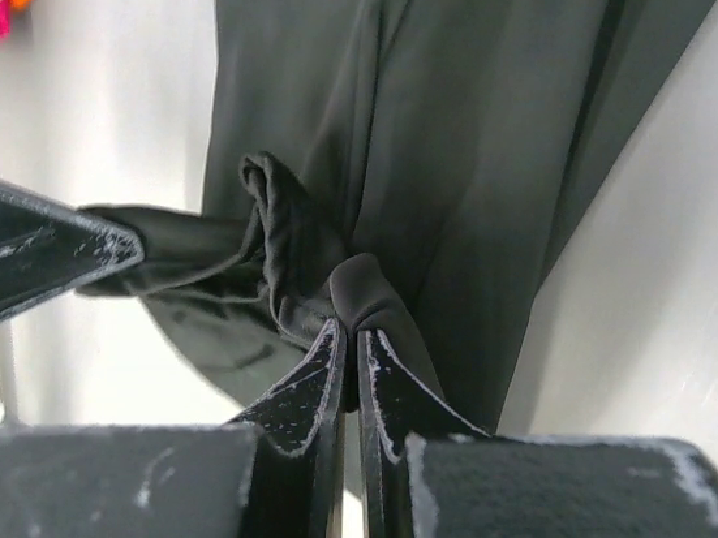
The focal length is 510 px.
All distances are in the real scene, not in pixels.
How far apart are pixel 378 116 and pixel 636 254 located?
121mm

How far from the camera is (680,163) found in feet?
0.575

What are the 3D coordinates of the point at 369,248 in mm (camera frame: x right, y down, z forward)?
(5, -10, 237)

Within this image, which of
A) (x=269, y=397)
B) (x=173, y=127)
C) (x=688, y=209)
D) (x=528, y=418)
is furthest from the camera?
(x=173, y=127)

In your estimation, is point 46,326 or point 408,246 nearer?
point 408,246

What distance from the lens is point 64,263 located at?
0.210 m

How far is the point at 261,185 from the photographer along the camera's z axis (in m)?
0.192

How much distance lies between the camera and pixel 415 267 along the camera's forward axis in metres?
0.233

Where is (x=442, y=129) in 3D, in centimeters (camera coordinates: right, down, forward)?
(3.5, -5.9, 21.4)

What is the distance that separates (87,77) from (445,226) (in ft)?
0.909

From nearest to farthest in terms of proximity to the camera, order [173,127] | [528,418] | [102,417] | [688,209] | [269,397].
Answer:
1. [269,397]
2. [688,209]
3. [528,418]
4. [173,127]
5. [102,417]

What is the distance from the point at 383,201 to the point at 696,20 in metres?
0.131

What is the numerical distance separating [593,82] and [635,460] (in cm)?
18.4

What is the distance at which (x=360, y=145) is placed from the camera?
229 millimetres

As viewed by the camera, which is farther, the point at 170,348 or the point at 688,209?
the point at 170,348

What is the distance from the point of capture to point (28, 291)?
8.00 inches

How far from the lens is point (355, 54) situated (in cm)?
23.0

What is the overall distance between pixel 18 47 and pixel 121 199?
0.153 meters

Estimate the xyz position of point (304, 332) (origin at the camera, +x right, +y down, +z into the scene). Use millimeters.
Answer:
(-18, 21, 168)

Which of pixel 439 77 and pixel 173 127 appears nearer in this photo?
pixel 439 77

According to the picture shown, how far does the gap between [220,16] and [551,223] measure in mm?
204

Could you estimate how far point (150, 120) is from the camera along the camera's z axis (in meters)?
0.321

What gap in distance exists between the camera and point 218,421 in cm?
35.7
